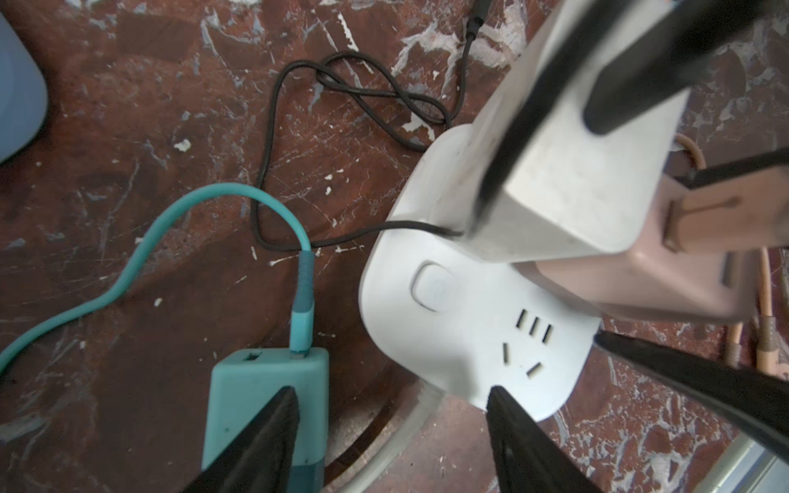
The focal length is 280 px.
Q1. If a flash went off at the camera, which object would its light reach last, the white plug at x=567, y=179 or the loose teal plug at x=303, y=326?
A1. The loose teal plug

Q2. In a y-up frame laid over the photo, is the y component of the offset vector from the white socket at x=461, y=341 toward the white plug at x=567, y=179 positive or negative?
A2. Positive

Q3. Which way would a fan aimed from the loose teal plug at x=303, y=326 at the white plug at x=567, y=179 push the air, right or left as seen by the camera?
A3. Right

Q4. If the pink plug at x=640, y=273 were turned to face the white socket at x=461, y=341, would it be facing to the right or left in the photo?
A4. Left

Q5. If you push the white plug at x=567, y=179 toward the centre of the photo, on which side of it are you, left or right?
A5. Right

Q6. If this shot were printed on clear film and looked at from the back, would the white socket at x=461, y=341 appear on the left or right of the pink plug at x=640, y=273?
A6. Right

